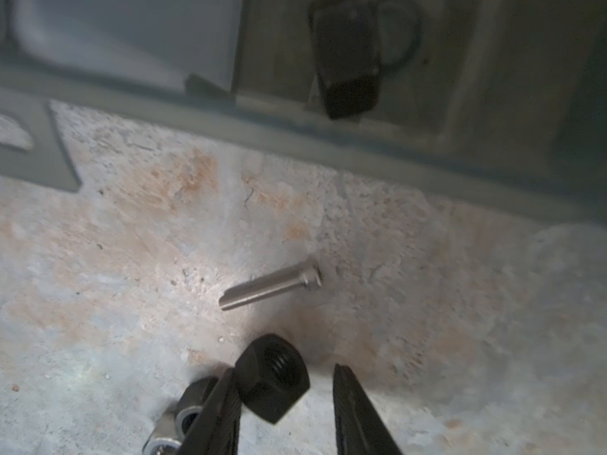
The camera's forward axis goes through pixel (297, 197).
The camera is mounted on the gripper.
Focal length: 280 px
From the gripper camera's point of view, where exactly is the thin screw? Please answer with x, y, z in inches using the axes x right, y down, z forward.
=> (-0.2, 0.8, 3.7)
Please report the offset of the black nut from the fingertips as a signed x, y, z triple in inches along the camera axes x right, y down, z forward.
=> (-0.1, -0.2, -0.3)
